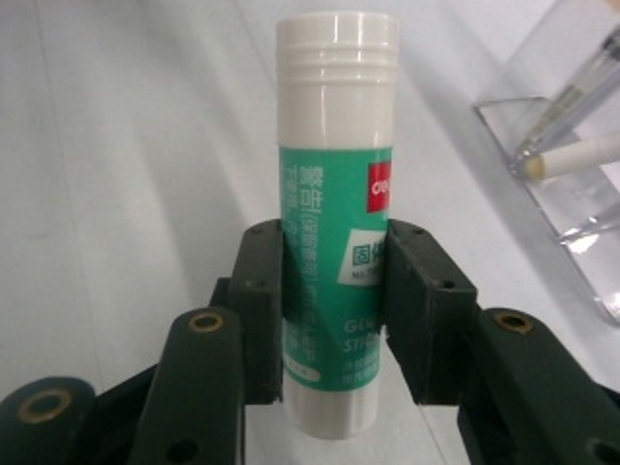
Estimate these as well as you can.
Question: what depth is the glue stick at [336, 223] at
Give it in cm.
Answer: Roughly 8.7cm.

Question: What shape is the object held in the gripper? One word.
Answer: Cylinder

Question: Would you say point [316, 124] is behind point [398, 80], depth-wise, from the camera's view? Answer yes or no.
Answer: no

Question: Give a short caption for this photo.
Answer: Robot gripper holding a glue stick

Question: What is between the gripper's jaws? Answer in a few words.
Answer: a glue stick

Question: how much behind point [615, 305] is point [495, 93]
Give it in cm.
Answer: Roughly 2.8cm farther from the camera.

